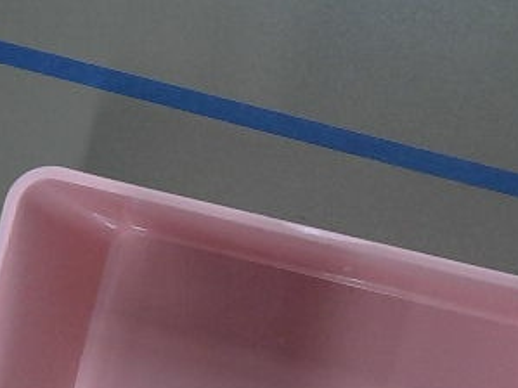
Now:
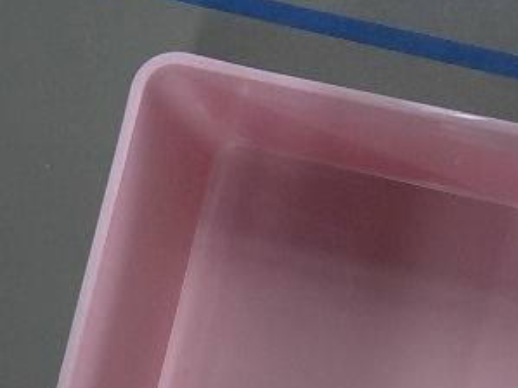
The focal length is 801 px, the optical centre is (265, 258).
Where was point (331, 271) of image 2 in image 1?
[230, 363]
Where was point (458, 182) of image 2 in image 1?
[355, 277]
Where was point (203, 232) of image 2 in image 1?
[99, 322]
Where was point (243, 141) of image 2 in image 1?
[140, 230]
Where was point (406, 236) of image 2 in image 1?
[305, 328]
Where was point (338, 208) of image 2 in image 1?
[237, 299]
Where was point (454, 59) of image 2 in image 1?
[354, 150]
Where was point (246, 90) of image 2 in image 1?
[130, 201]
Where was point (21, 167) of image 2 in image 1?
out of view
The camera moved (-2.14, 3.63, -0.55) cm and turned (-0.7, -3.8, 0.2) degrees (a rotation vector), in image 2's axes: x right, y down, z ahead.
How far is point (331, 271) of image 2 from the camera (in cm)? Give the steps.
Same point in image 1: (230, 363)
Lens distortion: small
Corrected for the turn = (230, 363) rotated by (0.7, 3.8, -0.2) degrees = (284, 353)
Parallax in y = 353 - 271 = 82 px
Pixels from centre = 353 - 258 = 95 px
Depth = (focal length · move down - pixels from centre · move ahead) / parallax = (801 · 3.63 - 95 · (-0.55)) / 82 = (2907.63 - (-52.25)) / 82 = 2959.88 / 82 = 36.1 cm
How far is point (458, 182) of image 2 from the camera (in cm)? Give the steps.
Same point in image 1: (355, 277)
Lens distortion: small
Corrected for the turn = (355, 277) rotated by (0.7, 3.8, -0.2) degrees = (409, 267)
Parallax in y = 267 - 182 = 85 px
Pixels from centre = 267 - 258 = 9 px
Depth = (focal length · move down - pixels from centre · move ahead) / parallax = (801 · 3.63 - 9 · (-0.55)) / 85 = (2907.63 - (-4.95)) / 85 = 2912.58 / 85 = 34.3 cm
